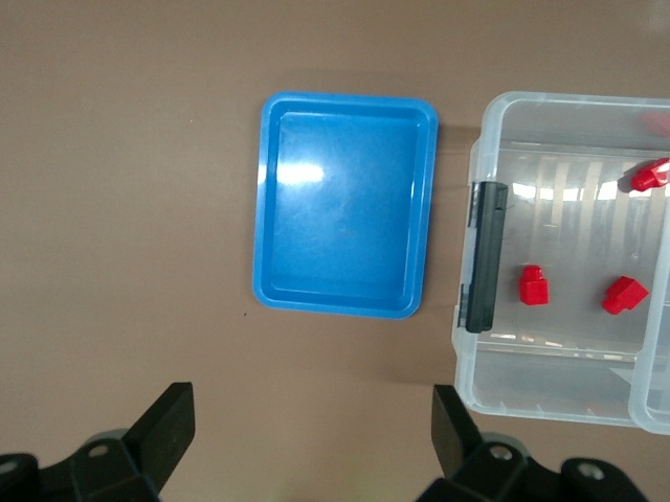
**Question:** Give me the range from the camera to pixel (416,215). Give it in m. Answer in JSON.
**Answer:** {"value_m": 0.626}

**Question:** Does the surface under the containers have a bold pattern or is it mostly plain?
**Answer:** It is mostly plain brown, with a soft sheen and a few tiny specks.

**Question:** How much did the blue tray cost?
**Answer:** Can't tell from the photo.

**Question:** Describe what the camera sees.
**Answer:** A shallow blue tray lies on a brown surface, with a clear plastic bin to its right holding a few small red objects. The bin has a dark latch on its left side. Two black gripper fingers reach in from the bottom of the view.

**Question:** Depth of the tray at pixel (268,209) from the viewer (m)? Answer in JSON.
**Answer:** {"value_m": 0.636}

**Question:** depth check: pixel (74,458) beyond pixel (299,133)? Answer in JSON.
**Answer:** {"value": false}

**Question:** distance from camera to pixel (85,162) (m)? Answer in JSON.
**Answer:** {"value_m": 0.659}

